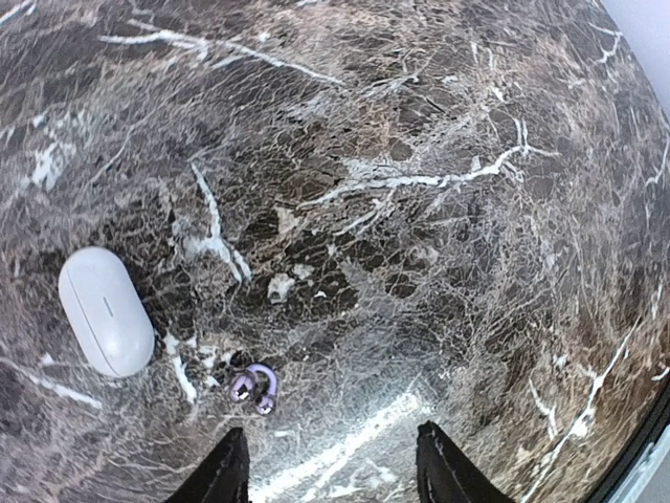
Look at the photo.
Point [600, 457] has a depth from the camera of 241 millimeters.
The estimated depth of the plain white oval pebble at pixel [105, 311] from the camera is 145 millimeters.
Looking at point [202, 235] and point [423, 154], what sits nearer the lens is point [202, 235].
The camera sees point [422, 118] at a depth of 224 millimeters.
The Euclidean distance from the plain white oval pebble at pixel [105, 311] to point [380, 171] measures 170 millimeters.
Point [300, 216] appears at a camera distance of 197 millimeters.
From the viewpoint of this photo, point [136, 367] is 152 millimeters away.
